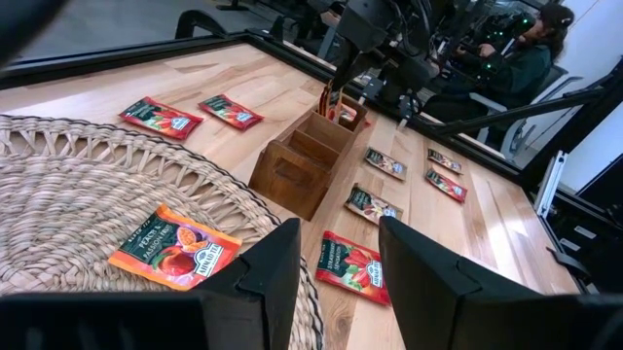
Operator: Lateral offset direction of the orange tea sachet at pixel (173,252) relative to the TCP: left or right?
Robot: left
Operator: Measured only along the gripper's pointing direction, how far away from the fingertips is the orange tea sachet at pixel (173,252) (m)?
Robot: 0.103
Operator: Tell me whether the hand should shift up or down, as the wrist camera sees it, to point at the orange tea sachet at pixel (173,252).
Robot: down
